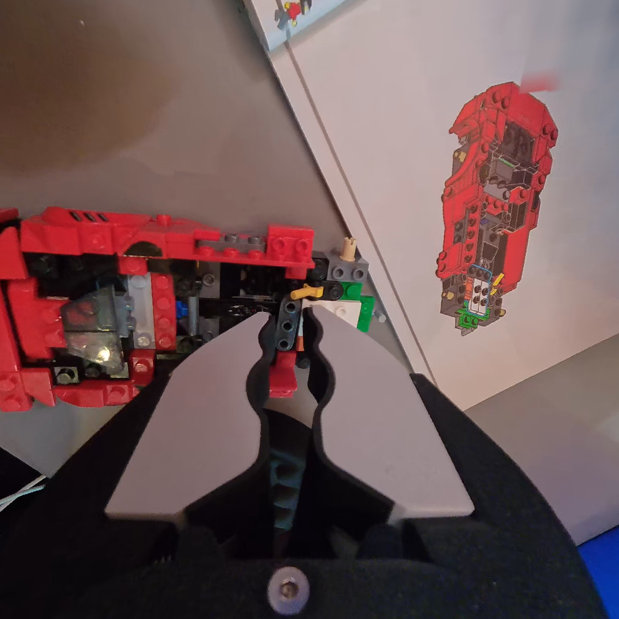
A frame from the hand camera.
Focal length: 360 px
- Please tell me the depth of pixel column 267, row 286 as seen from the camera.
- Roughly 0.146 m
- From the camera's point of view, is pixel column 157, row 370 or pixel column 49, row 465 farther away?
- Pixel column 49, row 465
- what is distance between pixel column 157, row 370 and pixel column 528, row 363
- Roughly 0.184 m
- In this picture, how far from the camera is pixel column 202, row 67?
- Roughly 0.121 m
